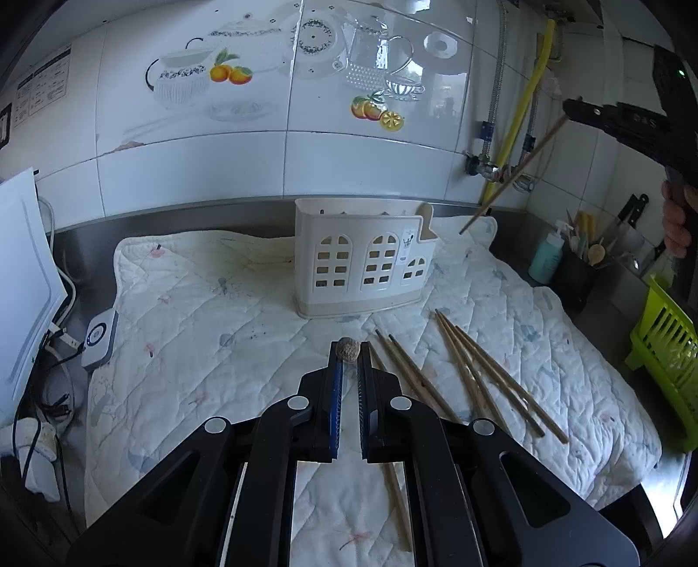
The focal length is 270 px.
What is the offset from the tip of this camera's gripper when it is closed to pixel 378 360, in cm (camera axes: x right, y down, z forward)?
(3.1, 5.6, 17.3)

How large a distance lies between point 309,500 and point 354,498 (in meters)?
0.037

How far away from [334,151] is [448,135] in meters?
0.234

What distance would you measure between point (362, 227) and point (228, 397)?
233 mm

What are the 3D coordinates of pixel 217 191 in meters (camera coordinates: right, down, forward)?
(-0.213, -0.144, 0.375)

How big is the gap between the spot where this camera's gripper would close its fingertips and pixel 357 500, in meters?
0.152

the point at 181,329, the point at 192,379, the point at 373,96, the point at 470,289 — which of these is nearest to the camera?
the point at 192,379

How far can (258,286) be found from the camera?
1.278 ft

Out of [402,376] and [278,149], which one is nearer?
[402,376]

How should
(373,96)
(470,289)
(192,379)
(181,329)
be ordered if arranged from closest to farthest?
1. (192,379)
2. (181,329)
3. (373,96)
4. (470,289)

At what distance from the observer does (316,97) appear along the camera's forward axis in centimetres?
34.1

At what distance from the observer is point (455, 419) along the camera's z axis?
0.789ft

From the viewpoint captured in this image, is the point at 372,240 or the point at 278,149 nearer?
the point at 372,240

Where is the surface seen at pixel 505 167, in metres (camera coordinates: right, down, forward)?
(0.364, -0.271, 0.519)

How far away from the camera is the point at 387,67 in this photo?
0.340 m

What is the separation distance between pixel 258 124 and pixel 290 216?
0.159 m

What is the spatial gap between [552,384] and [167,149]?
0.661 meters

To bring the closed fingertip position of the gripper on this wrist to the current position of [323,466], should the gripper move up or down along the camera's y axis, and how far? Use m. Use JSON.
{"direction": "down", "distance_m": 0.126}

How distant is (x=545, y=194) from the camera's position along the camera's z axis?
1.873 ft

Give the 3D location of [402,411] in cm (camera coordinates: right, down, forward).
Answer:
(1.4, 3.5, 6.7)

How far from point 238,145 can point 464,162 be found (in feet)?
1.446

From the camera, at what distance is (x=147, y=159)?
295mm

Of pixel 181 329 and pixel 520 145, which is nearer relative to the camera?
pixel 181 329

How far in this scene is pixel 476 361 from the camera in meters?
0.317

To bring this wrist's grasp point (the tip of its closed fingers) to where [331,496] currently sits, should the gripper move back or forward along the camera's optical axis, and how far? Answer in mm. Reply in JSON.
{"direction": "forward", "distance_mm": 39}

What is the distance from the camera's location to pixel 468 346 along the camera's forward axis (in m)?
0.336

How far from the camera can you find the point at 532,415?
24.3cm
